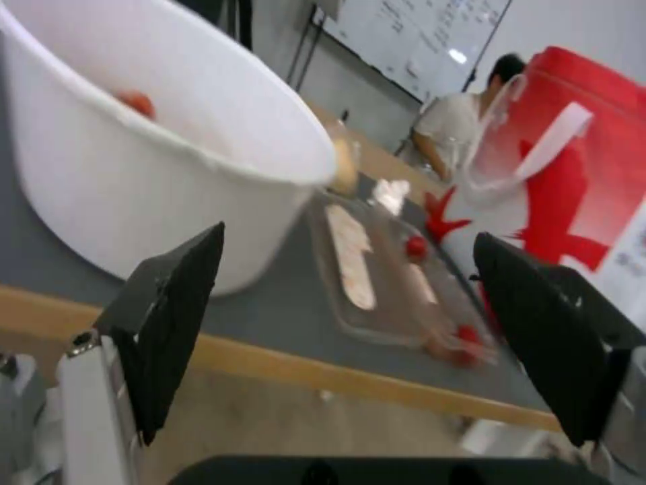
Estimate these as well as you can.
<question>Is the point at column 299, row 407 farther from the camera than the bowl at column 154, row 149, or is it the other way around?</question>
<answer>the point at column 299, row 407</answer>
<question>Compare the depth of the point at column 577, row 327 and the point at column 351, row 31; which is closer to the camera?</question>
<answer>the point at column 577, row 327</answer>
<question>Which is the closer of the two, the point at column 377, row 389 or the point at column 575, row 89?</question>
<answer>the point at column 377, row 389</answer>
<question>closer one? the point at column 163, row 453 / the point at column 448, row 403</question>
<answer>the point at column 448, row 403</answer>
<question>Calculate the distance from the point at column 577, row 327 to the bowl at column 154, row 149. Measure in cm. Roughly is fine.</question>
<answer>about 18 centimeters</answer>
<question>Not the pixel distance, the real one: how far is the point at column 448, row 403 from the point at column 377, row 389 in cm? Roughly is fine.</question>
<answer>about 9 centimeters</answer>
